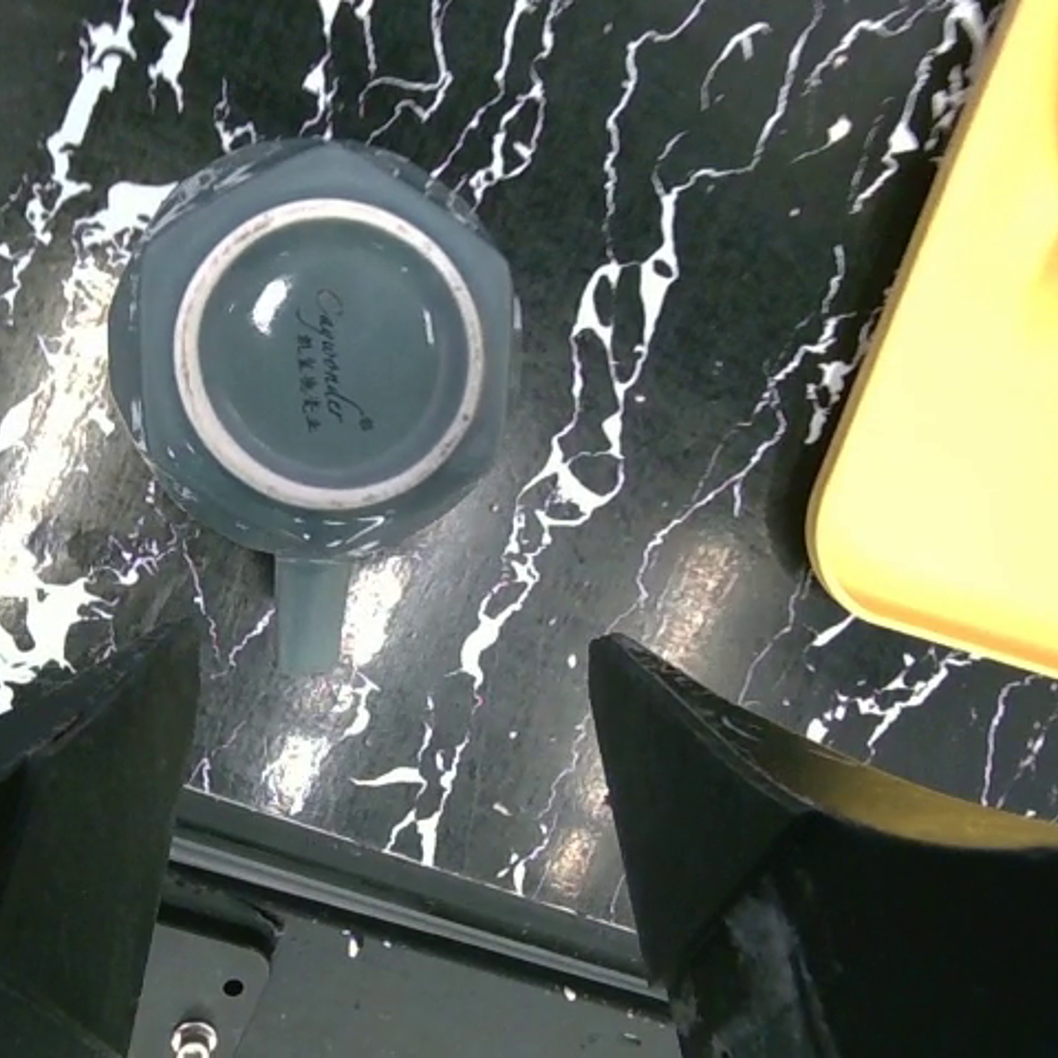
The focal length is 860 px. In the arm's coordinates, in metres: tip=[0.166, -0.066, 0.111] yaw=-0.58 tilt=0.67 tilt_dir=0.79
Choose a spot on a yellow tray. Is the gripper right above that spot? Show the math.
Yellow tray: at (964, 494)
Spot straight below the gripper: (347, 529)
Offset right in the picture ≈ 0.199 m
Offset up in the picture ≈ 0.008 m
Picture right, in the arm's axes = (cos(yaw), sin(yaw)) = (cos(-0.58), sin(-0.58)) = (0.836, -0.548)
Picture up, in the arm's axes = (-sin(yaw), cos(yaw)) = (0.548, 0.836)
Move = offset right × picture right + offset up × picture up = 0.199 × (0.836, -0.548) + 0.008 × (0.548, 0.836) = (0.171, -0.102) m
New position = tip + move = (0.166, -0.066) + (0.171, -0.102) = (0.337, -0.168) m
Length of the move = √(0.171² + (-0.102)²) = 0.199 m
Lined up (within 0.02 m)? 0.199 ≥ 0.02, so no
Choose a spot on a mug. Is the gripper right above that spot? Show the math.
Mug: at (316, 309)
Spot straight below the gripper: (347, 529)
Offset right in the picture ≈ -0.014 m
Offset up in the picture ≈ 0.056 m
Picture right, in the arm's axes = (cos(yaw), sin(yaw)) = (cos(-0.58), sin(-0.58)) = (0.836, -0.548)
Picture up, in the arm's axes = (-sin(yaw), cos(yaw)) = (0.548, 0.836)
Move = offset right × picture right + offset up × picture up = -0.014 × (0.836, -0.548) + 0.056 × (0.548, 0.836) = (0.019, 0.054) m
New position = tip + move = (0.166, -0.066) + (0.019, 0.054) = (0.185, -0.012) m
Length of the move = √(0.019² + 0.054²) = 0.057 m
Lined up (within 0.02 m)? 0.057 ≥ 0.02, so no
